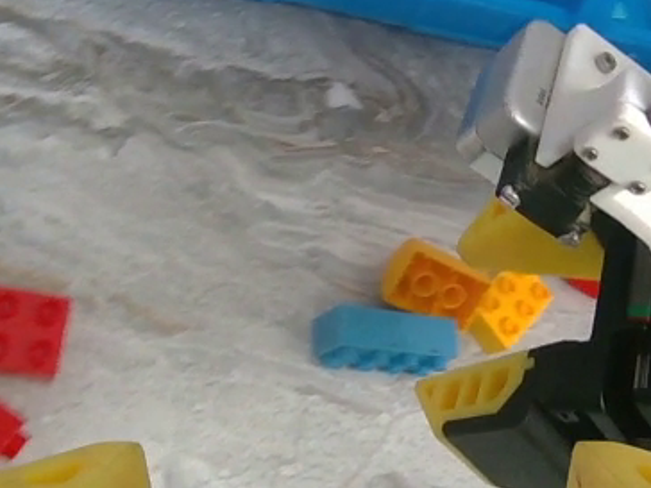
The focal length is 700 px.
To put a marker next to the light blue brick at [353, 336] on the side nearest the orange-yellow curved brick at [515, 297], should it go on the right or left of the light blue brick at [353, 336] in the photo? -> right
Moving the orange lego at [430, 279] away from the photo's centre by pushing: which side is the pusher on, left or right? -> left
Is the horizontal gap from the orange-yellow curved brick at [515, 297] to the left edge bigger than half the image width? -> yes
